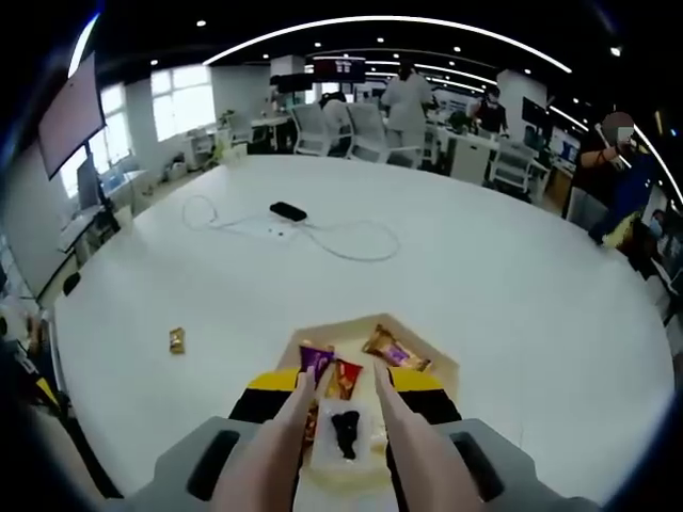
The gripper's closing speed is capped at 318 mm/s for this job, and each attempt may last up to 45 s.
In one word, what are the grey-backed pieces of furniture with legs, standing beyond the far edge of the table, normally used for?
Sitting

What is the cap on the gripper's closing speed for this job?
The gripper's closing speed is capped at 318 mm/s.

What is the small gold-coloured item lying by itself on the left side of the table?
It is a small wrapped snack.

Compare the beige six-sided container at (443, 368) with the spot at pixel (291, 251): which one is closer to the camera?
the beige six-sided container at (443, 368)

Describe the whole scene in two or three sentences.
A gripper reaches over a large white table towards a shallow tray holding wrapped snacks and a clear packet with dark contents. A black object and a white cable lie further back on the table. Behind it is a busy office with chairs, desks, screens and several people.

